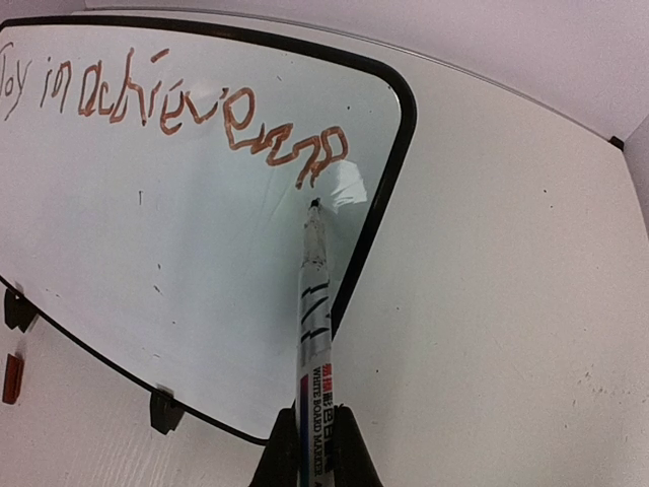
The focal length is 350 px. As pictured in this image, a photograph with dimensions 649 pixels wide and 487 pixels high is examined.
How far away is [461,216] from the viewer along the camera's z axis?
12.45 inches

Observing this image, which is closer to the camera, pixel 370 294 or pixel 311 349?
pixel 311 349

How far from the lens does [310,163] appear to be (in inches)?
5.21

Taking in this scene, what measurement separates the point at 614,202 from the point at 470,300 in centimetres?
31.4

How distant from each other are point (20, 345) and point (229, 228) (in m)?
0.243

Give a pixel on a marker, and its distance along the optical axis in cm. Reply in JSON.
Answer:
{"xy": [314, 305], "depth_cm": 10.3}

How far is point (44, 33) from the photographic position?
0.443 feet

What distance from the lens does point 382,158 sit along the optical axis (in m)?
0.126

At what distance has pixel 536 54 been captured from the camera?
1.354 feet

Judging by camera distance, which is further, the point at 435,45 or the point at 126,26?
the point at 435,45

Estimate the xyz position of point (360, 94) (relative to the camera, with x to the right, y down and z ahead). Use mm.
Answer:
(16, -55, 119)

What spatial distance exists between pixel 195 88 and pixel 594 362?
0.390 m

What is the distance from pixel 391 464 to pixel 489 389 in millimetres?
98

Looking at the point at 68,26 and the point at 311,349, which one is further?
the point at 68,26

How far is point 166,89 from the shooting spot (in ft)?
0.440

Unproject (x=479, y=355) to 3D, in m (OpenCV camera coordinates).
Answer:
(0.132, 0.089, 0.253)

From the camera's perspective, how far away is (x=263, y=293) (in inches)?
6.15

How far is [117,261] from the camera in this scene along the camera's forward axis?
17.1cm
